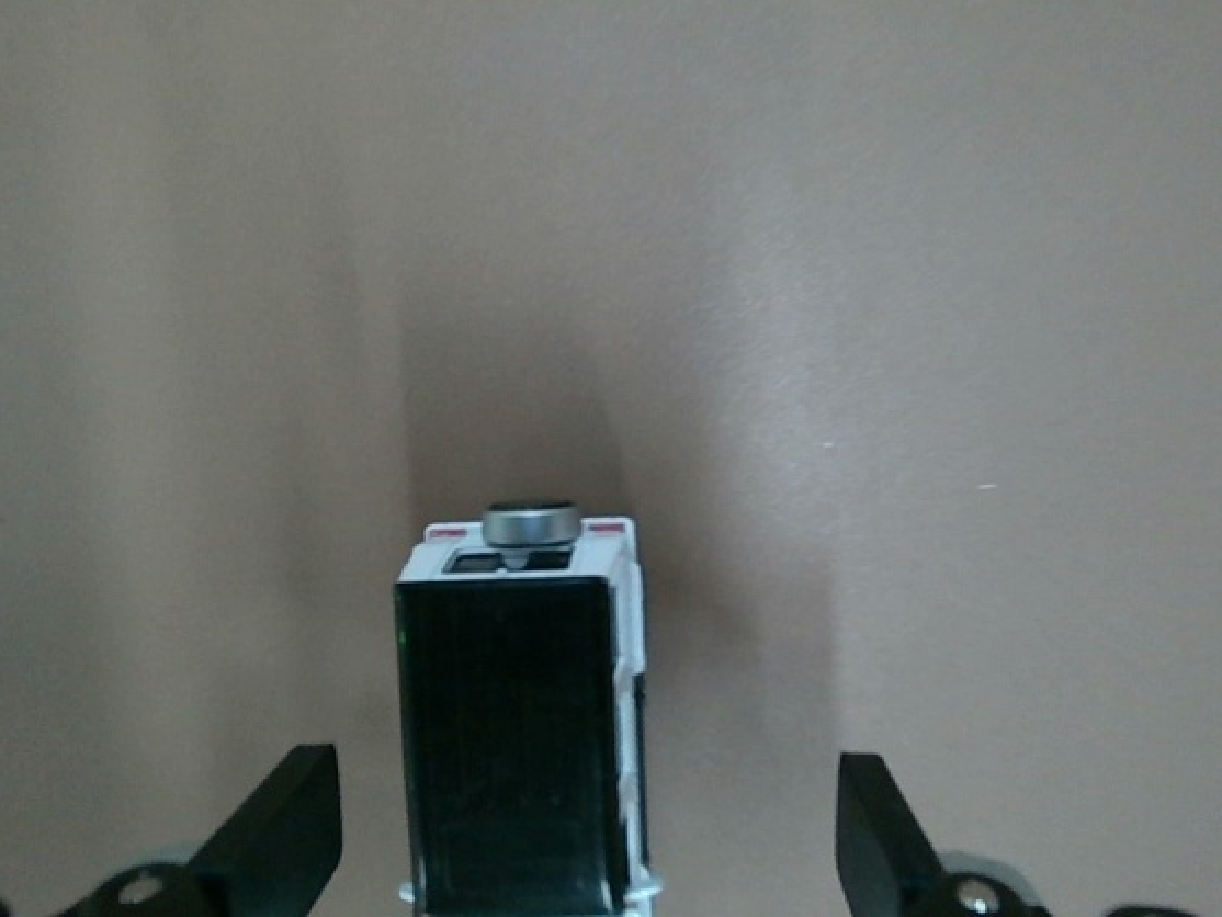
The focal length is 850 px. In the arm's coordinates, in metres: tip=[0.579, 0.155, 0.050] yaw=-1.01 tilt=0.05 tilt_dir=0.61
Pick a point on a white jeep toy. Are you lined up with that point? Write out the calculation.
White jeep toy: at (521, 736)
Spot straight below the gripper: (596, 773)
Gap right in the picture ≈ -0.012 m
Gap up in the picture ≈ 0.012 m
Picture right, in the arm's axes = (cos(yaw), sin(yaw)) = (cos(-1.01), sin(-1.01)) = (0.532, -0.847)
Picture up, in the arm's axes = (-sin(yaw), cos(yaw)) = (0.847, 0.532)
Move = gap right × picture right + gap up × picture up = -0.012 × (0.532, -0.847) + 0.012 × (0.847, 0.532) = (0.004, 0.017) m
New position = tip + move = (0.579, 0.155) + (0.004, 0.017) = (0.583, 0.172) m
Length of the move = √(0.004² + 0.017²) = 0.017 m
Lined up (within 0.02 m)? 0.017 < 0.02, so yes
